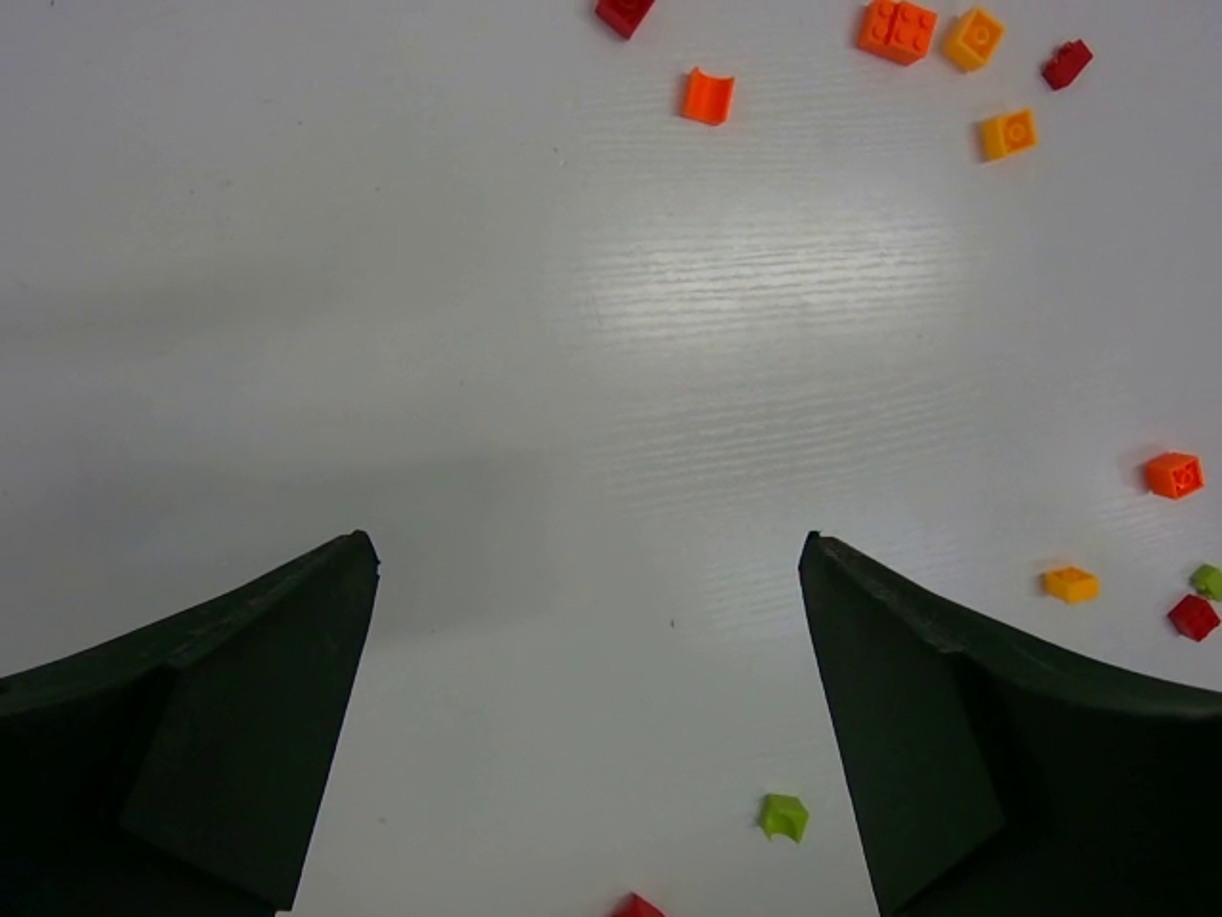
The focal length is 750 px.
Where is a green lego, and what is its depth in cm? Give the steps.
Position in the image: (783, 816)
Edge pixels: (760, 812), (807, 822)
Size in pixels = sqrt((807 - 760)^2 + (822 - 812)^2) = 48 px
True size ≈ 2.1 cm
Distance from the camera = focal length * true size / size in pixels = 750 * 2.1 / 48 = 32.8 cm
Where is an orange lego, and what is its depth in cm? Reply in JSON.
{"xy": [1173, 476], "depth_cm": 34.2}
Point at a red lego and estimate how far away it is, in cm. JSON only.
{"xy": [1072, 58], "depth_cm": 30.1}
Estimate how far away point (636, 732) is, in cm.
32.6
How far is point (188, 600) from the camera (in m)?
0.280
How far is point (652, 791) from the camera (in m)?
0.333
